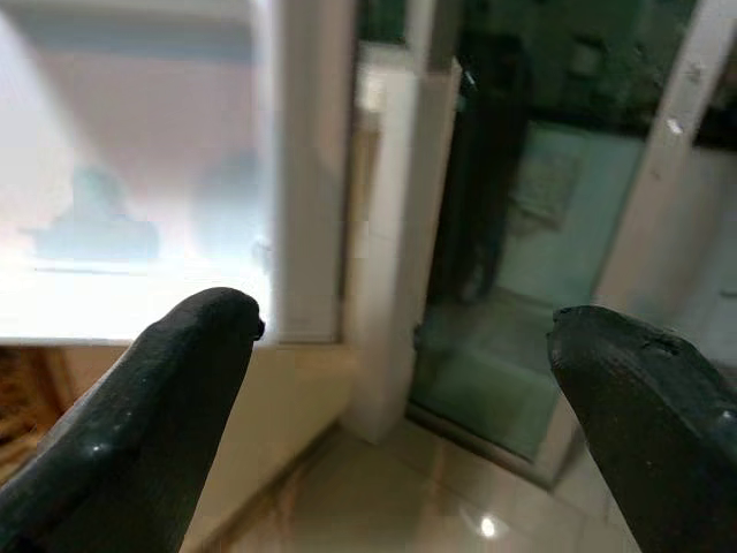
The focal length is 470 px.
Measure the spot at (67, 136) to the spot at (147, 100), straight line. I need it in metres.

About 0.057 m apart.

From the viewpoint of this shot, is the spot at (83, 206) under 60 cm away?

Yes

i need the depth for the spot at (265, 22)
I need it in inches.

9.6 in.

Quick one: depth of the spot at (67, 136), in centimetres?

I'd say 28.7 cm.

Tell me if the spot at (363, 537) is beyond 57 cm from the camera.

Yes

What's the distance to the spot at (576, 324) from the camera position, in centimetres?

Looks like 9.0 cm.

